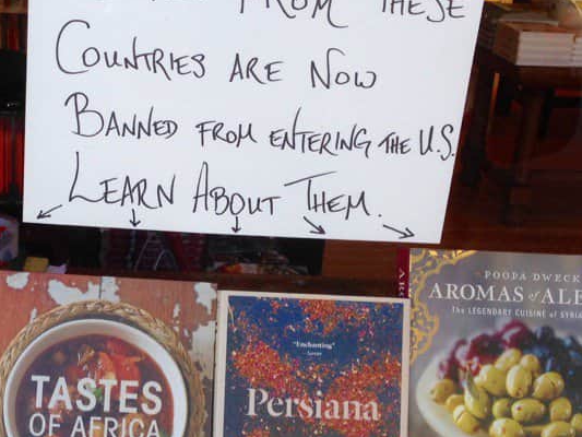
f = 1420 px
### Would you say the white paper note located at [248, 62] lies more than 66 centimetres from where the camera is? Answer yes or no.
yes

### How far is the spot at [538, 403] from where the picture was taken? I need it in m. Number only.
1.376

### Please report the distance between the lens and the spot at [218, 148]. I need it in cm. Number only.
139.2

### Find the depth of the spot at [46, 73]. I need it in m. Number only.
1.369

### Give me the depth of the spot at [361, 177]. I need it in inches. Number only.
55.1

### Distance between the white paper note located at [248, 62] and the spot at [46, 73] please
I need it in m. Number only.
0.195

